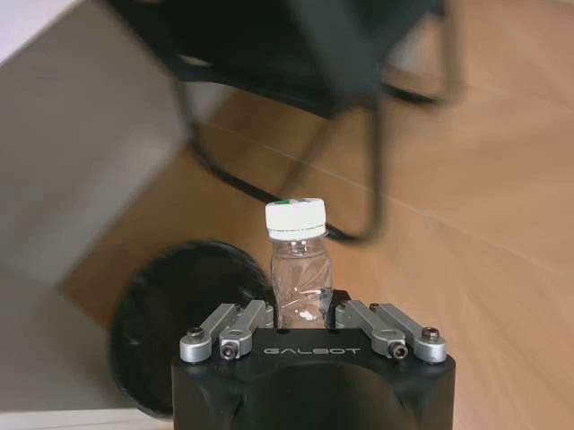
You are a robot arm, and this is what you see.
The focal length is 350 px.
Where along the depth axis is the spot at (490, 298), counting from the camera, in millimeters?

~645 mm

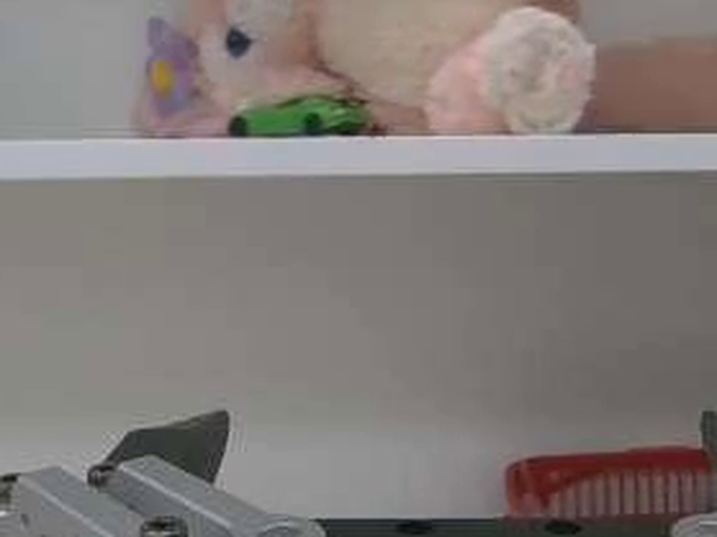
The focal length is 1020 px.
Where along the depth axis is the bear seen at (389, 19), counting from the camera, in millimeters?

~588 mm

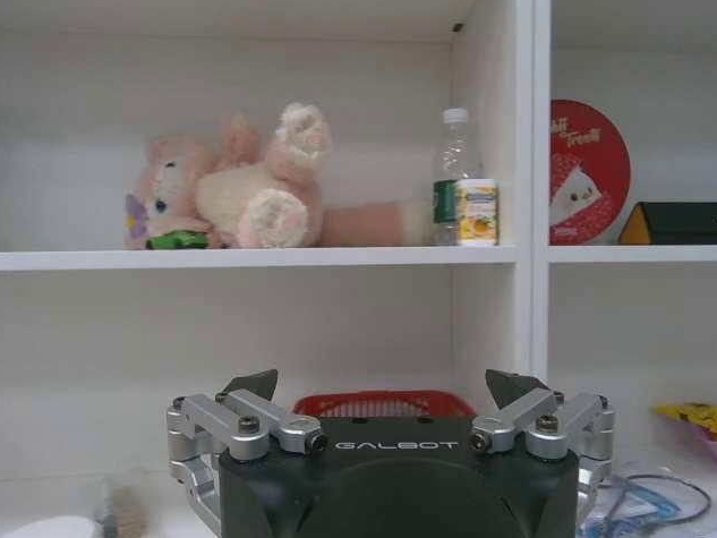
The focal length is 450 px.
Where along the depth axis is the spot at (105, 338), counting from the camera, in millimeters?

~678 mm

